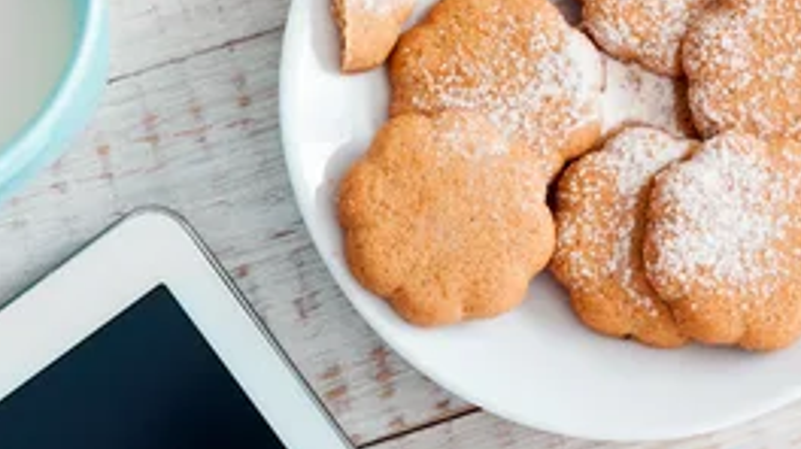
1. What's the end-to-end length of the round cookie at pixel (x=614, y=235), in centimetres? No need to be exact.
I'd put the round cookie at pixel (x=614, y=235) at 5cm.
2. Distance of the round cookie at pixel (x=614, y=235) from the lens, in centimetres? No need to be exact.
Maybe 60cm.
